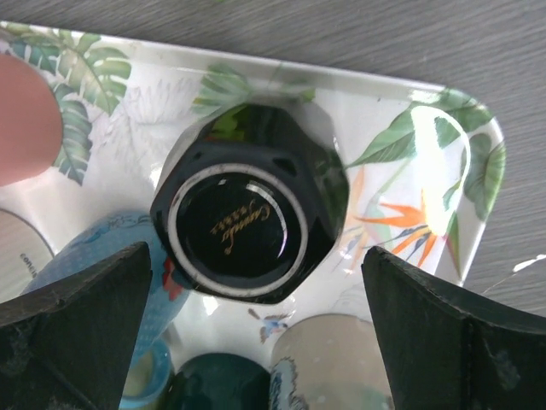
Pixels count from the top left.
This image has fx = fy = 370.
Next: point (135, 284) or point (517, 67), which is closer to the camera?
Point (135, 284) is the nearer one.

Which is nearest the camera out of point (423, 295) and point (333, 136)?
Point (423, 295) sits closer.

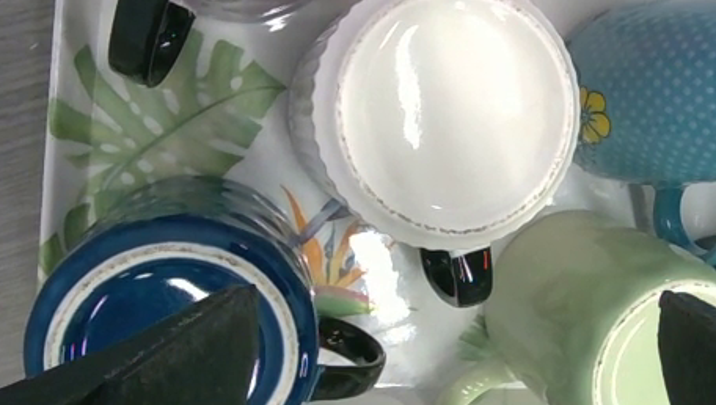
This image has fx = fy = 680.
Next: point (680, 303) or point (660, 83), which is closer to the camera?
Point (680, 303) is the nearer one.

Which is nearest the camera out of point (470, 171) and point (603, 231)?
Point (470, 171) sits closer.

